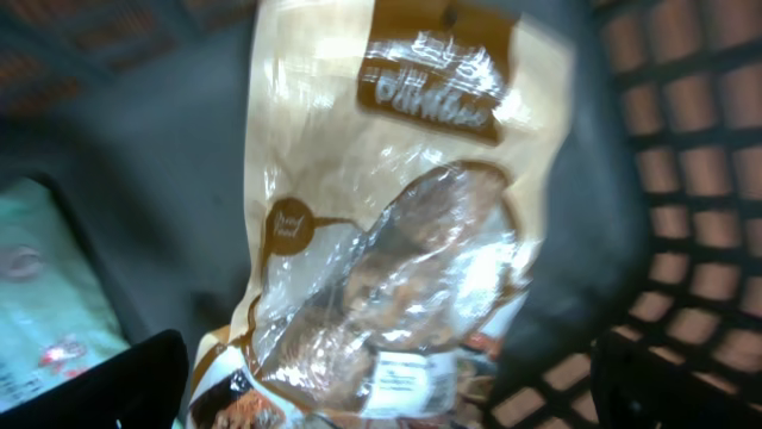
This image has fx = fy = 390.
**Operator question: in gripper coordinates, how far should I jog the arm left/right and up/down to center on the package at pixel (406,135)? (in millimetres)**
The alignment correction needed for the package at pixel (406,135) in the end effector's frame is 11 millimetres right and 30 millimetres up.

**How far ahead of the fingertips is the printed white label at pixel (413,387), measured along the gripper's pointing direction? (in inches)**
Ignoring sideways offset, the printed white label at pixel (413,387) is ahead of the fingertips along the gripper's pointing direction by 2.4 inches.

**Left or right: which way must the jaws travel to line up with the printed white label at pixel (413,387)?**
In the photo, the printed white label at pixel (413,387) is found to the right of the gripper.

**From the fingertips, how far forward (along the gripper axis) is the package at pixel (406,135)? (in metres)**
The gripper's remaining advance to be level with the package at pixel (406,135) is 0.092 metres.

